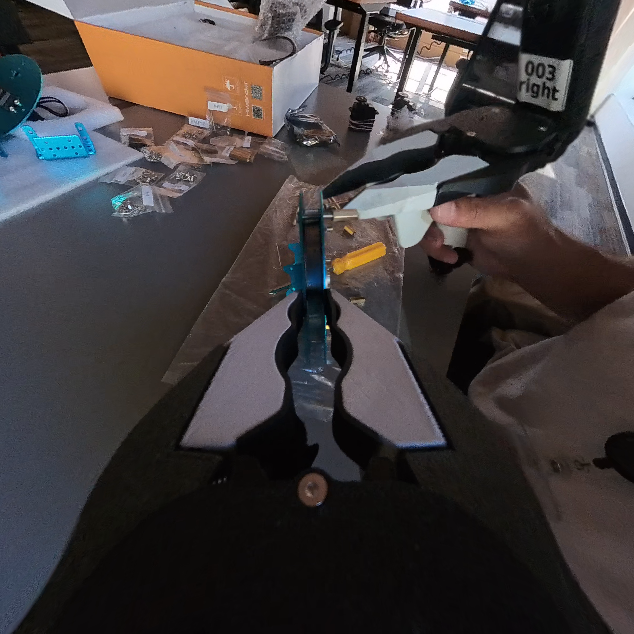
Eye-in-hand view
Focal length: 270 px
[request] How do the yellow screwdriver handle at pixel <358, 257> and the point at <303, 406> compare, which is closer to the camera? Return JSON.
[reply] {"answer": "point at <303, 406>"}
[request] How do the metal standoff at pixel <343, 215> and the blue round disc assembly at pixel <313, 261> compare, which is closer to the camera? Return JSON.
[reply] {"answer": "blue round disc assembly"}
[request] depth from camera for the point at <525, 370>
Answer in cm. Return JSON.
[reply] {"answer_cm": 24.6}
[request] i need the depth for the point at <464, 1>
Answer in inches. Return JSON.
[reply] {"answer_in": 106.8}
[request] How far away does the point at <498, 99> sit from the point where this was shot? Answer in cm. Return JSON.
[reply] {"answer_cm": 127.2}
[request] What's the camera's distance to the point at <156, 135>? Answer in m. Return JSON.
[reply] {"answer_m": 0.392}
